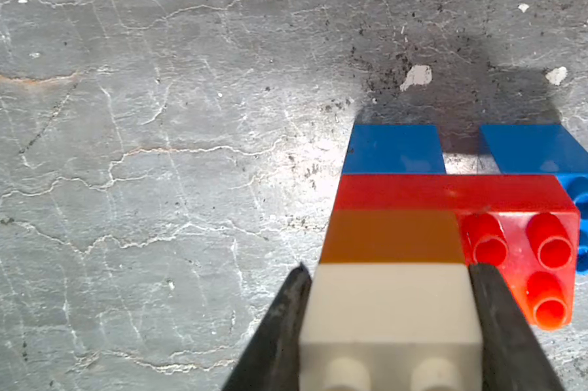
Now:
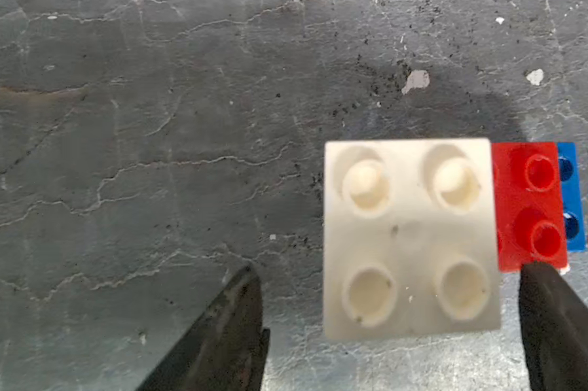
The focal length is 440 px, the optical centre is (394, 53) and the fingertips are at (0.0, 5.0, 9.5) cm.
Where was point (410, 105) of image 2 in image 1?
[409, 103]
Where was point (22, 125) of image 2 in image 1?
[26, 110]
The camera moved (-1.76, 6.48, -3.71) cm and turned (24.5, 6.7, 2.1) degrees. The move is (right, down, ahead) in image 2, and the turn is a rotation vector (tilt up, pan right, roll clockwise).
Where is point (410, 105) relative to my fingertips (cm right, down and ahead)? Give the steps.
In image 1: (409, 103)
Lens distortion: small
Without the rotation = (409, 103) rotated by (-24.5, -6.7, -2.1) degrees = (361, 318)
Disparity in y = 318 - 105 = 213 px
Pixels from centre = 318 - 53 = 265 px
Depth = (focal length · move down - pixels from centre · move ahead) / disparity = (440 · 6.48 - 265 · (-3.71)) / 213 = (2851.2 - (-983.15)) / 213 = 3834.35 / 213 = 18.0 cm
Right of the camera = (x - centre x) · depth / focal length = (410 - 394) · 18.0 / 440 = 0.7 cm
Down from the camera = (y - centre y) · depth / focal length = (105 - 53) · 18.0 / 440 = 2.1 cm
From the fingertips = (right, down, depth) - fingertips = (0.7, 2.1, 18.0) - (0.0, 5.0, 9.5) = (0.7, -2.9, 8.5) cm
If I closed now, would that point be between the fingertips? no
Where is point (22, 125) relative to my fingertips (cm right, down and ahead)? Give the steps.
In image 1: (26, 110)
Lens distortion: small
Without the rotation = (26, 110) rotated by (-24.5, -6.7, -2.1) degrees = (-151, 372)
Disparity in y = 372 - 125 = 247 px
Pixels from centre = 372 - 53 = 319 px
Depth = (focal length · move down - pixels from centre · move ahead) / disparity = (440 · 6.48 - 319 · (-3.71)) / 247 = (2851.2 - (-1183.49)) / 247 = 4034.69 / 247 = 16.3 cm
Right of the camera ≈ -13.8 cm
Down from the camera ≈ 2.5 cm
From the fingertips = (right, down, depth) - fingertips = (-13.8, 2.5, 16.3) - (0.0, 5.0, 9.5) = (-13.8, -2.5, 6.8) cm
If I closed now, would that point be between the fingertips? no
